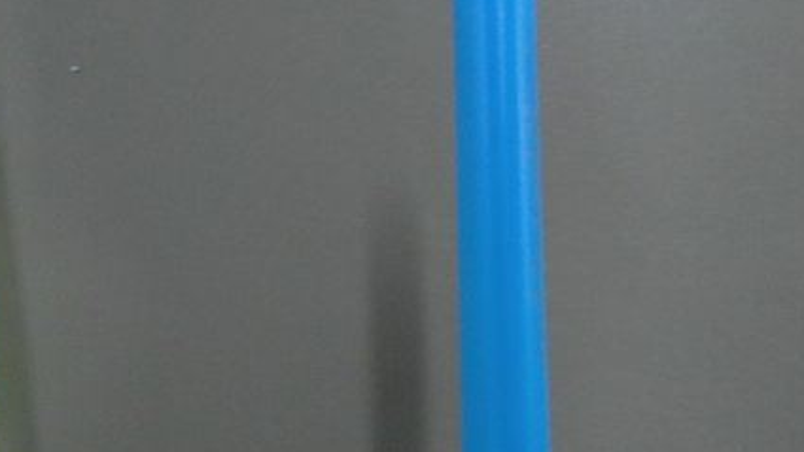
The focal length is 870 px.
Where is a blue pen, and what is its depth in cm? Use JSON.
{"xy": [504, 373], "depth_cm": 14.1}
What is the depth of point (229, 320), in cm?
27.0
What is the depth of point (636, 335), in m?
0.26
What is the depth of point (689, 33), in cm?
27.7
